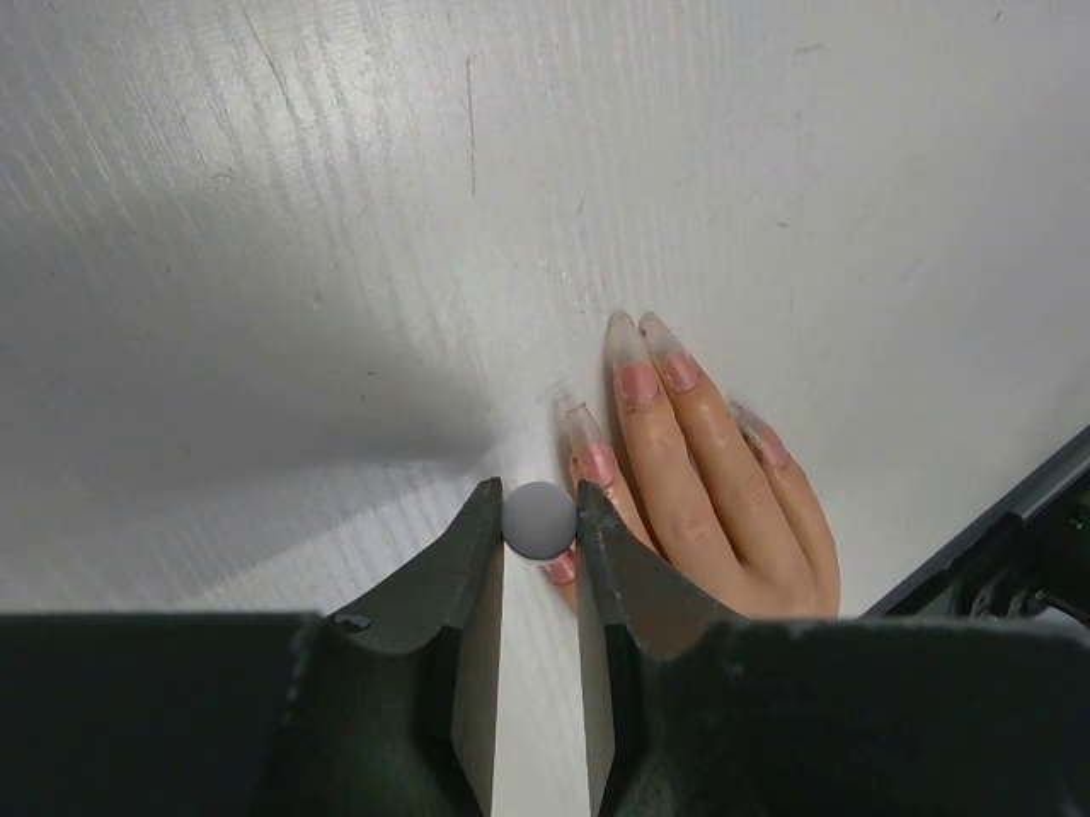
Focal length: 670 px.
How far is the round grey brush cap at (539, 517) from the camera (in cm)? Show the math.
Actual span: about 1.6 cm
Opposite edges: (539, 482), (539, 564)
Apparent span = 564 - 482 = 82 px
Depth = focal length * actual span / apparent span = 670 * 1.6 / 82 = 13.1 cm
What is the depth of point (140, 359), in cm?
11.1
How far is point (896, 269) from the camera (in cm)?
22.4
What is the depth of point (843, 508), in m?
0.275
